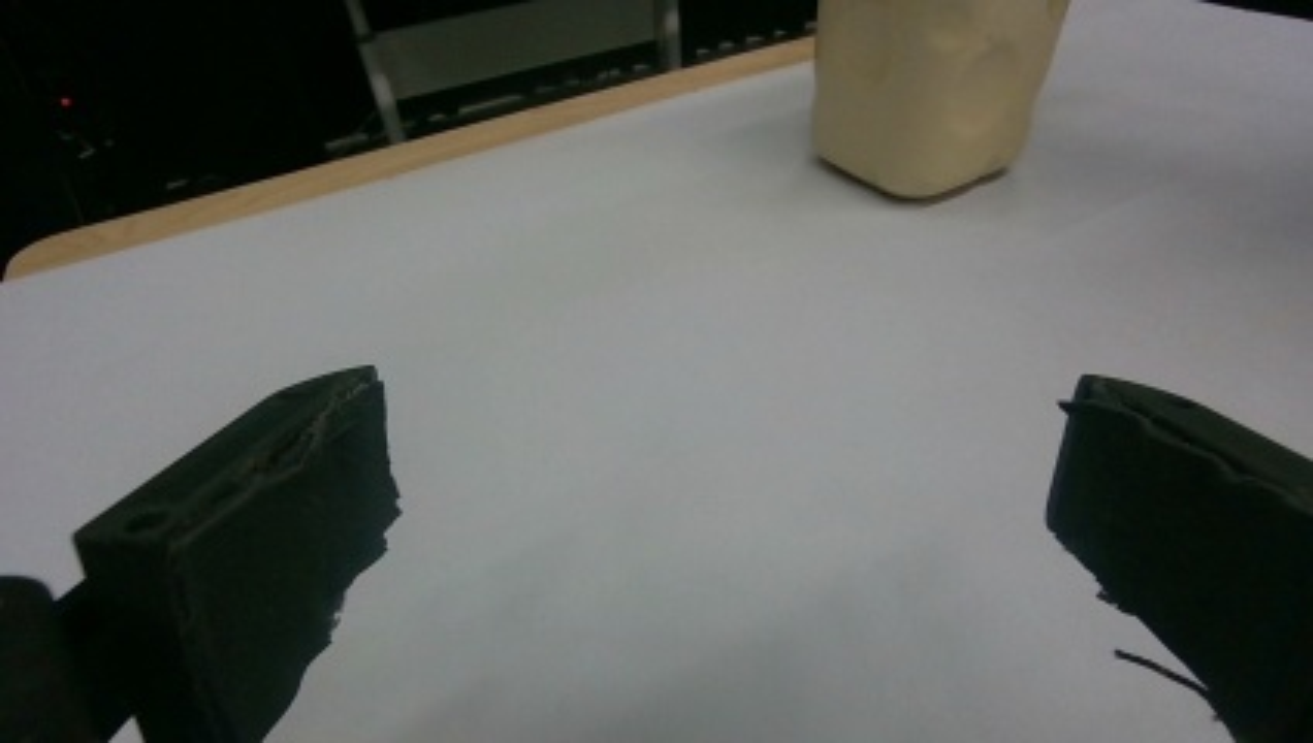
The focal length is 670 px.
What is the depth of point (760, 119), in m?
0.398
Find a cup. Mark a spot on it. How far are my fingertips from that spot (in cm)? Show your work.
Where the fingertips would meet: at (713, 417), depth ≈ 11.4 cm
Cup: at (933, 82), depth ≈ 26.9 cm
Ahead = object depth − fingertip depth = 26.9 − 11.4 = 15.5 cm
Right of the fingertips ≈ 10.2 cm
Down from the fingertips ≈ -12.5 cm
Total distance = √(ahead² + right² + down²) = √(15.5² + 10.2² + (-12.5)²) = 22.4 cm
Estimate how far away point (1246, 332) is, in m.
0.234
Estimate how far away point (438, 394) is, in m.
0.234
